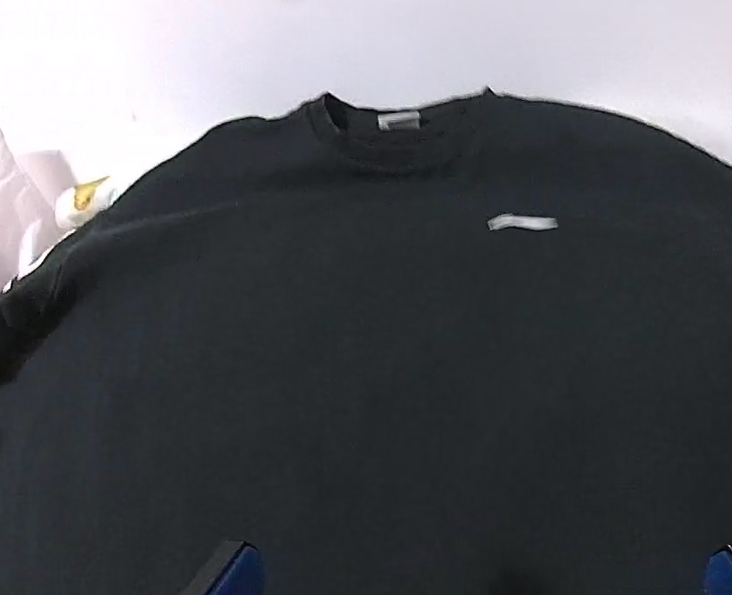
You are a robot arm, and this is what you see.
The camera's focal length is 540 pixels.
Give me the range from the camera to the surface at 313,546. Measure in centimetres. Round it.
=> Roughly 19 cm.
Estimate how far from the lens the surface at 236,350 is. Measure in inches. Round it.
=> About 12 in from the camera.
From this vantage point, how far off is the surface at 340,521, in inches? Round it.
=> About 8 in from the camera.
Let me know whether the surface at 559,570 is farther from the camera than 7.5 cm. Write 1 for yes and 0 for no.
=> 1
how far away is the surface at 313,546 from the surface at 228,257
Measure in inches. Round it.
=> Looks like 9 in.
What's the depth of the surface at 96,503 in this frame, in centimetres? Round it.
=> Somewhere near 24 cm.
